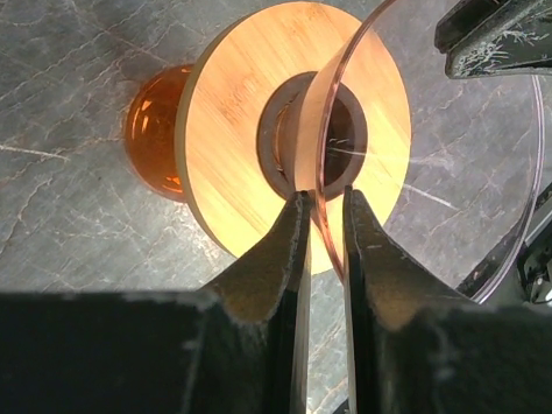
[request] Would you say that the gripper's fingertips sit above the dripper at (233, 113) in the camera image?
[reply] No
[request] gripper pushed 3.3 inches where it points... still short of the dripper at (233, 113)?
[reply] No
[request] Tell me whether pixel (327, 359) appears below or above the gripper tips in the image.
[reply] Below
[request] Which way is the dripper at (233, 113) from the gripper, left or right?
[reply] left
